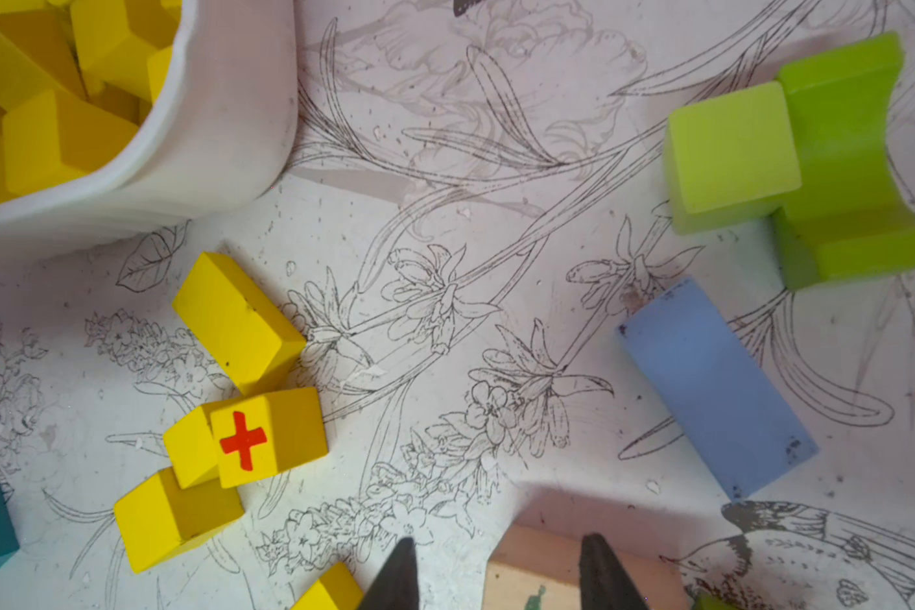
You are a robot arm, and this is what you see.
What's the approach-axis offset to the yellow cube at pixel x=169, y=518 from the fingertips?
Estimated 2in.
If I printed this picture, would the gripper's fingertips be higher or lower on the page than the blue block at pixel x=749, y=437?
In the picture, the gripper's fingertips appear lower than the blue block at pixel x=749, y=437.
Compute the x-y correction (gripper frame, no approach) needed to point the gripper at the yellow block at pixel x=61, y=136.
Shift 6in to the left and 3in up.
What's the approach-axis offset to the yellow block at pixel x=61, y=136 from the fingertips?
Estimated 4in.
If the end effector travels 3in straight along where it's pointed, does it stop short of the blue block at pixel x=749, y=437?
No
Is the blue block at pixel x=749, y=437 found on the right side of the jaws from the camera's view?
Yes
